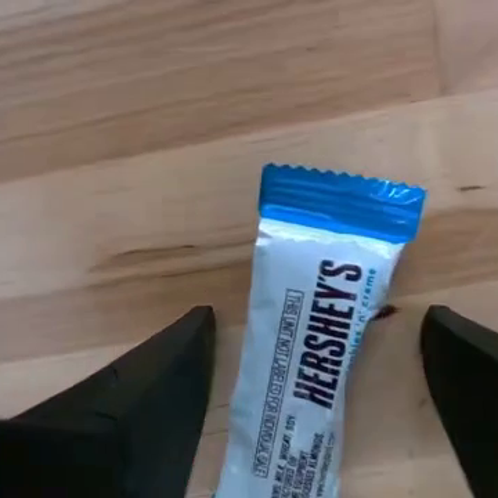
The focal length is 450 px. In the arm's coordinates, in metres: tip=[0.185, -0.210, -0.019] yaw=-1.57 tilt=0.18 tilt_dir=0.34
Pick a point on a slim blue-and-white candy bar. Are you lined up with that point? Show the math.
Slim blue-and-white candy bar: at (338, 216)
Going straight down, the gripper lands at: (324, 324)
Error right in the image ≈ 0.001 m
Error up in the image ≈ 0.030 m
Image right, in the arm's axes = (cos(yaw), sin(yaw)) = (cos(-1.57), sin(-1.57)) = (0.001, -1.000)
Image up, in the arm's axes = (-sin(yaw), cos(yaw)) = (1.000, 0.001)
Move = error right · image right + error up · image up = 0.001 · (0.001, -1.000) + 0.030 · (1.000, 0.001) = (0.030, -0.001) m
New position = tip + move = (0.185, -0.210) + (0.030, -0.001) = (0.215, -0.211) m
Distance to move = √(0.030² + (-0.001)²) = 0.030 m
Lined up (within 0.02 m)? 0.030 ≥ 0.02, so no
